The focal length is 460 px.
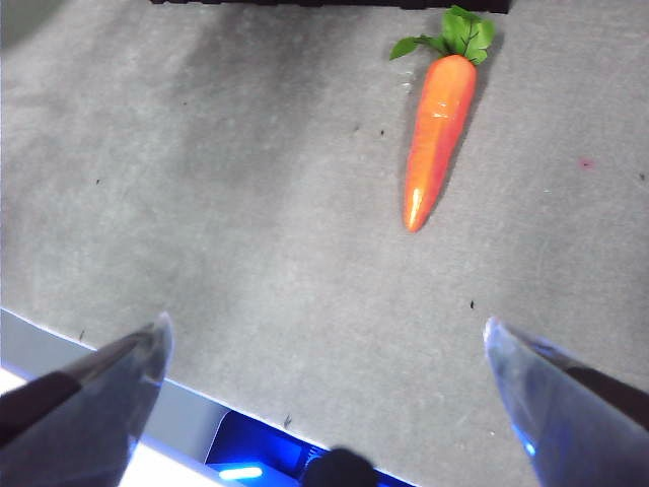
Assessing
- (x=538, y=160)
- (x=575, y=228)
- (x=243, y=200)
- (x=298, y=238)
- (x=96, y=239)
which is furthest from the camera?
(x=96, y=239)

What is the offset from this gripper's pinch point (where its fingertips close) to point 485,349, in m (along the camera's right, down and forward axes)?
(0.105, 0.048, 0.183)

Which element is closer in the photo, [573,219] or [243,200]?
[573,219]

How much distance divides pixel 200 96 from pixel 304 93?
11.3 centimetres

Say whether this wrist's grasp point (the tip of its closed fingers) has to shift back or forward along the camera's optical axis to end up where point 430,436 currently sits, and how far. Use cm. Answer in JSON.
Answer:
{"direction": "forward", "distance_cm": 17.7}

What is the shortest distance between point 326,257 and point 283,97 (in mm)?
164

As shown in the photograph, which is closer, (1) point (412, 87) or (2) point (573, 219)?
(2) point (573, 219)

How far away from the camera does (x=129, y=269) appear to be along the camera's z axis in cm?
42.2

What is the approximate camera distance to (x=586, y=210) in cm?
32.4

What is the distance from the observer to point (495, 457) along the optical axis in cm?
29.6

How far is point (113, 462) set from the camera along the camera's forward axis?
0.101 m

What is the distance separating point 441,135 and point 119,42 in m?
0.396

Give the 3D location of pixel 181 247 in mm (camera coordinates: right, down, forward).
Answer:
(-137, 5, 412)

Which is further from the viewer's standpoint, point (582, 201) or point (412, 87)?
point (412, 87)

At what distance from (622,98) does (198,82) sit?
0.377 metres

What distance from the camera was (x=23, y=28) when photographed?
0.582 meters

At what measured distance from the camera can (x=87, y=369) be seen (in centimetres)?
9.6

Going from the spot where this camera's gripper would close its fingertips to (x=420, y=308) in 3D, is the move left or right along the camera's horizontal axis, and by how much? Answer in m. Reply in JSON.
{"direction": "right", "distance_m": 0.065}

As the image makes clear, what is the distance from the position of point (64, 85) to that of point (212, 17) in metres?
0.191

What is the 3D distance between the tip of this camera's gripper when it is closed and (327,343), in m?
0.222

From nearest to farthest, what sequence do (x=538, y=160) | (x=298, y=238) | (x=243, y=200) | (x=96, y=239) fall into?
1. (x=538, y=160)
2. (x=298, y=238)
3. (x=243, y=200)
4. (x=96, y=239)

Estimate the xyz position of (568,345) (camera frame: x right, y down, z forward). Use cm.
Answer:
(15.5, 6.8, 30.2)

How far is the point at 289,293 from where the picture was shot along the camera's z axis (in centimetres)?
37.0

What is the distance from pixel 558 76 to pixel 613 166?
0.281 ft

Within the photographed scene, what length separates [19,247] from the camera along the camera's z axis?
1.540 ft

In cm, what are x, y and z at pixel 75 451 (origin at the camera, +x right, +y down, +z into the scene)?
(-4.9, 4.0, 8.8)

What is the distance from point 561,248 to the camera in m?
0.321
